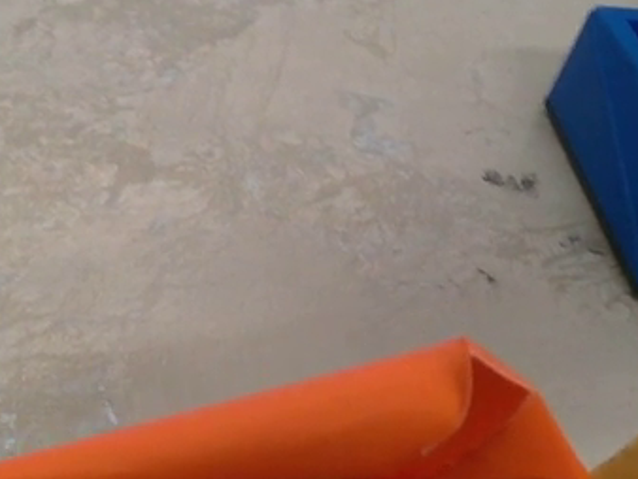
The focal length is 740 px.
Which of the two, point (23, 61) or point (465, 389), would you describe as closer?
point (465, 389)

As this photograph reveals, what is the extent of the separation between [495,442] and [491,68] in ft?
1.395

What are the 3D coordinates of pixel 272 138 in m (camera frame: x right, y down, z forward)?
(-0.025, -0.054, 0.395)

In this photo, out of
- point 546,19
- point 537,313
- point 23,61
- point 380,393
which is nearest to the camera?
point 380,393

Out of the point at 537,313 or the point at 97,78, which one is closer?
the point at 537,313

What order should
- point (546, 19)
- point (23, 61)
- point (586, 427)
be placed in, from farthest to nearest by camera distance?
point (546, 19)
point (23, 61)
point (586, 427)

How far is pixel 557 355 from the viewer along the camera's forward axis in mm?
328

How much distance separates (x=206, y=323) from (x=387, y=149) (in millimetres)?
154

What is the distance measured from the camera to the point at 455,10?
20.54 inches

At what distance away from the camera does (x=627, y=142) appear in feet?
1.228

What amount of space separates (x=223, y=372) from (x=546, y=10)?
38.4 centimetres

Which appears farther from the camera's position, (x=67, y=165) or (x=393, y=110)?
(x=393, y=110)

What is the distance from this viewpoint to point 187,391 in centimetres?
28.3

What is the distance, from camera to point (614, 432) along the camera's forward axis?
306 mm

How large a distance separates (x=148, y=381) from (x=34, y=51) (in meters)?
0.233

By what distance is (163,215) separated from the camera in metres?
0.343

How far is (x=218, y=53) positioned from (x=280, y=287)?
0.589 ft

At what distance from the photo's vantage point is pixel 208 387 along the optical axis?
28.5 centimetres

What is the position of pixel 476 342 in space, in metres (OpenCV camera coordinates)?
(0.067, 0.044, 0.325)

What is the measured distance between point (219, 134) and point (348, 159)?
2.73 inches

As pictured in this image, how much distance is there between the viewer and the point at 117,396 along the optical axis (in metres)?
0.275

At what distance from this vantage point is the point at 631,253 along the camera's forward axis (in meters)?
0.362

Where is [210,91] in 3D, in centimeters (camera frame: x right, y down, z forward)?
(-6.2, -8.4, 41.3)
